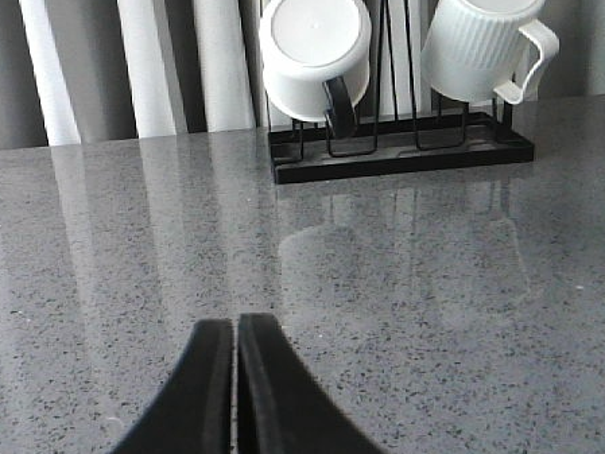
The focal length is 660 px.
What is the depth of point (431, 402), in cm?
29.1
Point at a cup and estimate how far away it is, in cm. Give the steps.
Location: (484, 26)
Edge pixels: (436, 11), (556, 53)
Size in the image = sqrt((556 - 436)^2 + (53 - 11)^2) = 127 px
Real size ≈ 9.6 cm
Distance = focal length * real size / size in the image = 660 * 9.6 / 127 = 49.9 cm
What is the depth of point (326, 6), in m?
0.507
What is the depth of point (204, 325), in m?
0.109
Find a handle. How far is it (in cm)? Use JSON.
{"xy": [543, 39], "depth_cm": 49.5}
